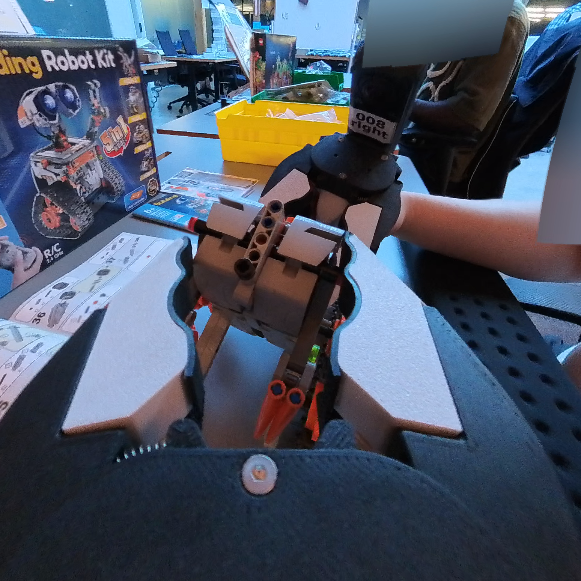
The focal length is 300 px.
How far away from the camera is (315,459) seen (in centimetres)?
5.6

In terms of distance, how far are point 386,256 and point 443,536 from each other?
38.8 cm

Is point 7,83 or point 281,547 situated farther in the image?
point 7,83

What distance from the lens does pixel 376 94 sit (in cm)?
20.3

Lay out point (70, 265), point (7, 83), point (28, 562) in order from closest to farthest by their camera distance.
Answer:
point (28, 562) → point (7, 83) → point (70, 265)

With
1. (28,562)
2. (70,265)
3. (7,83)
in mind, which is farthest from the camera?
(70,265)

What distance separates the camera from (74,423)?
0.061 metres

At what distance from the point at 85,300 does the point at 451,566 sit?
34.1 centimetres

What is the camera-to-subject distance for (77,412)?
2.48 inches

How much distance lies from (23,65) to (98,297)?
23.4 centimetres

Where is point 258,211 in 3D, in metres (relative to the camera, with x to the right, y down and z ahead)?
(-0.016, -0.040, 0.142)

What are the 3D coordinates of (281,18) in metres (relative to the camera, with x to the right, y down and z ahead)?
(-0.108, -3.047, 3.063)

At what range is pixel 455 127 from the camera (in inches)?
37.51

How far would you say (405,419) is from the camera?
0.066m

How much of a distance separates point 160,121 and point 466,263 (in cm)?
452.1

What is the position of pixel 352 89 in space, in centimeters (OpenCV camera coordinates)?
(4.5, -14.8, 21.0)

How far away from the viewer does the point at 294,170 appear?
243 mm

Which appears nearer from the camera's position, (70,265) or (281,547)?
(281,547)

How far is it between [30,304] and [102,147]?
0.713 feet

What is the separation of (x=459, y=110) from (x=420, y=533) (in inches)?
45.09

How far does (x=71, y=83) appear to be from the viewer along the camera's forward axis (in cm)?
30.0

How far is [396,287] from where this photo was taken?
10.1 cm
